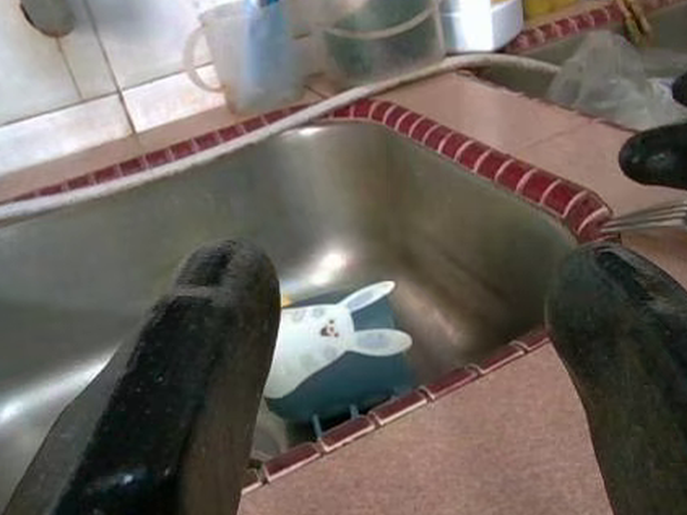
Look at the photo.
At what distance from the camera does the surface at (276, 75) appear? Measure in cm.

About 50.4 centimetres.

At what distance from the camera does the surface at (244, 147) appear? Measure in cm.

About 47.9 centimetres.

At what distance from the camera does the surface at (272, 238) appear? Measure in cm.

About 52.4 centimetres.

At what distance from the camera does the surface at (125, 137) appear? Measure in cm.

About 53.2 centimetres.

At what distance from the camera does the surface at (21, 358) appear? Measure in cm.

About 47.7 centimetres.

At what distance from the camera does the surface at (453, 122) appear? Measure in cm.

About 42.2 centimetres.

